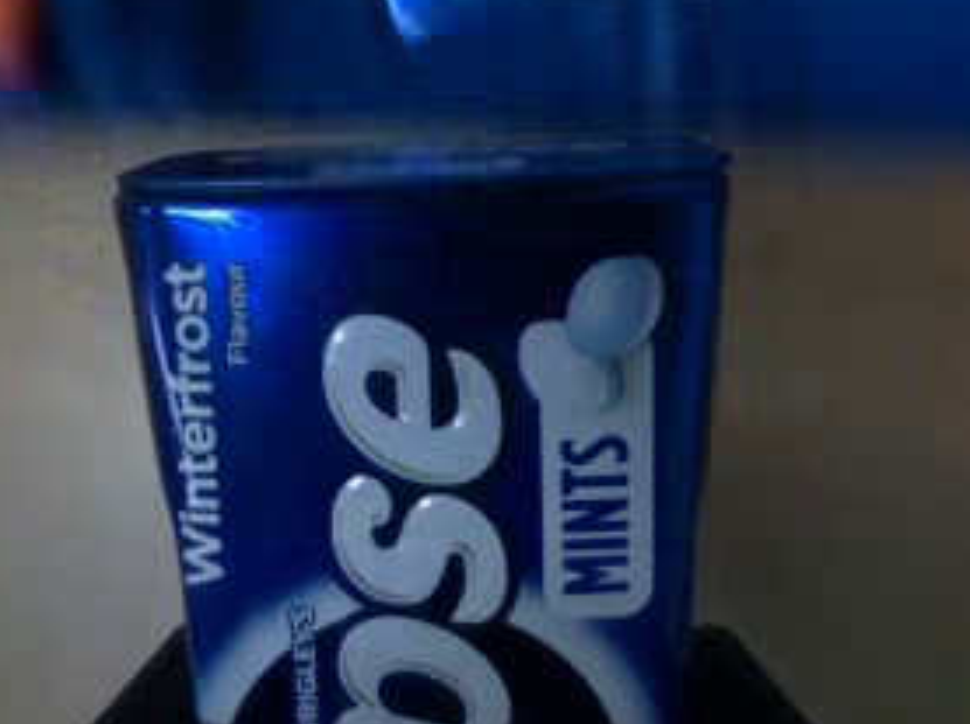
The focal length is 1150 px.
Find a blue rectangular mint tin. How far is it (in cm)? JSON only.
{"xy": [428, 313], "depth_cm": 6.7}
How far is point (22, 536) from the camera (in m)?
0.254
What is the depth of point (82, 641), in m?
0.252
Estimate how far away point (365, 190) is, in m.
0.068
